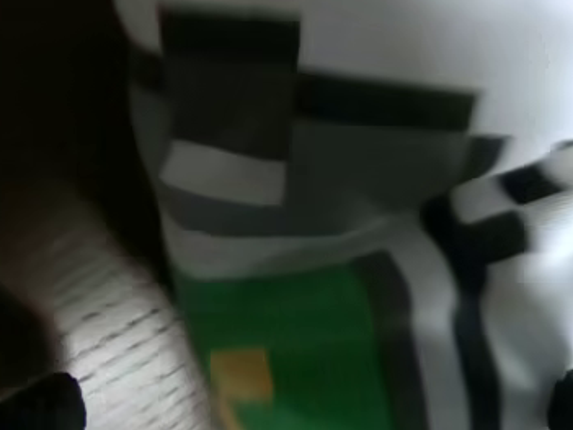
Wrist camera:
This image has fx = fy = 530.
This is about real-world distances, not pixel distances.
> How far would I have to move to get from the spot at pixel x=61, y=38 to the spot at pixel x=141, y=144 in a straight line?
Just about 22 mm.
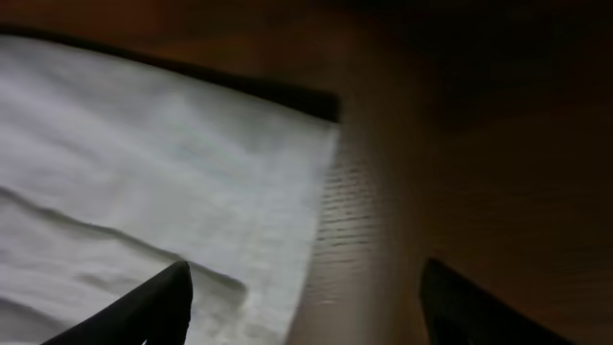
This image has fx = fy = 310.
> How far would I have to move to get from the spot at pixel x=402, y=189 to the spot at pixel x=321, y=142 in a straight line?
Just about 44 mm.
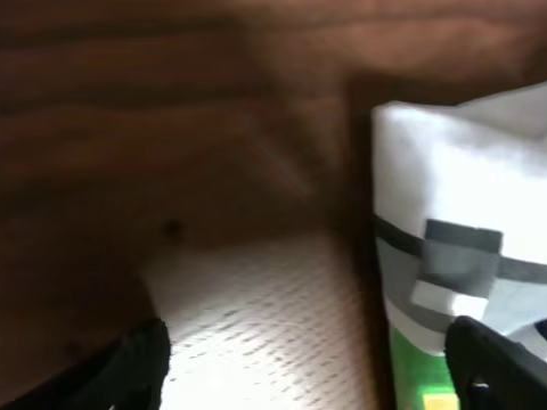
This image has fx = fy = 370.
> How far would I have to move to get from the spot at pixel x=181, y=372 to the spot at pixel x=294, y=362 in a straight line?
Just about 36 mm.
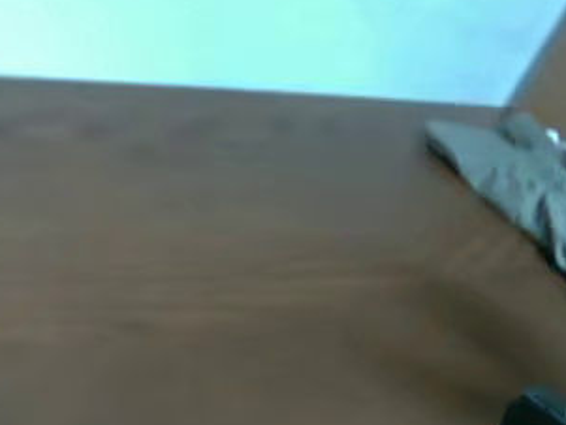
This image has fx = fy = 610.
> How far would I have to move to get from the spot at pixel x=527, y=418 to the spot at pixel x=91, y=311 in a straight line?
Just about 357 mm.
